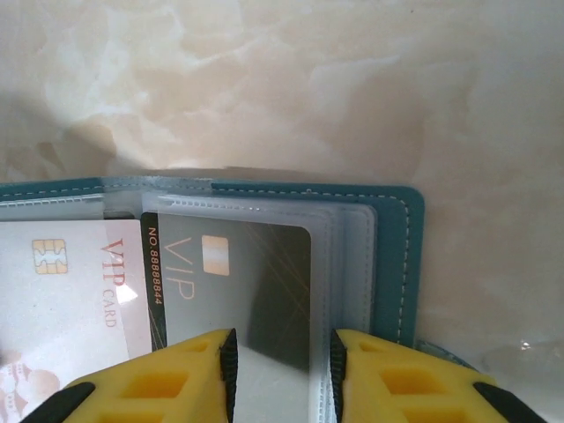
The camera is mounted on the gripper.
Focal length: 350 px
Need depth of the point at (65,233) from the camera. about 10.3 cm
If you measured straight from the dark card near (256,291) to the point at (33,323) with a ruler, what would you get? about 7.6 cm
How much distance separates the camera from the whitish card near (62,300)? about 10.9 cm
